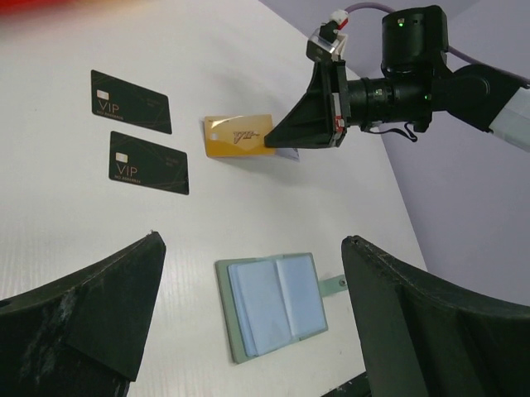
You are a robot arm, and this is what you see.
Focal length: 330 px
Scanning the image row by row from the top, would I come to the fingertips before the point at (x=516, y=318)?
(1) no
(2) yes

2

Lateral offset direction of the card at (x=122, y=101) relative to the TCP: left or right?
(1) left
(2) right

1

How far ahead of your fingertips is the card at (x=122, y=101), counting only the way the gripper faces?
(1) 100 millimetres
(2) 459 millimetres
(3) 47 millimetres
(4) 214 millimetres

4

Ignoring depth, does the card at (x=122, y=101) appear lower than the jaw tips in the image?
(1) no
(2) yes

1

